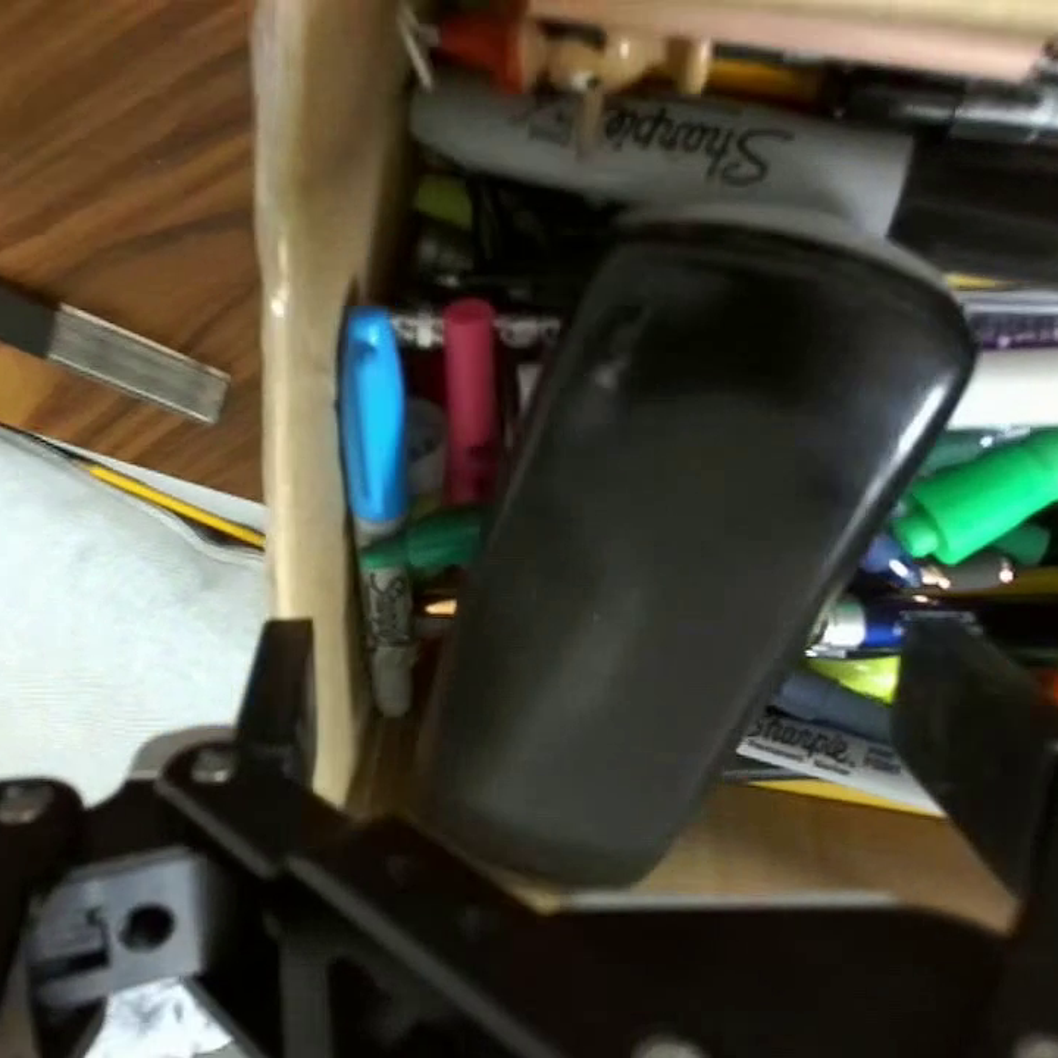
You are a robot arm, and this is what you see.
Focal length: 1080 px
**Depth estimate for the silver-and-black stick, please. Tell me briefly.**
I'd say 278 mm.

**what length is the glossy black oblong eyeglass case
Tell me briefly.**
Around 133 mm long.

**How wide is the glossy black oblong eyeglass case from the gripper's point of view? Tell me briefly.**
I'd estimate 55 mm.

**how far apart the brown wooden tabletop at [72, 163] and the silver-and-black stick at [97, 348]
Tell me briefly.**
Just about 46 mm.

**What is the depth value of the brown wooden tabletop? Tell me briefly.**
That's 254 mm.

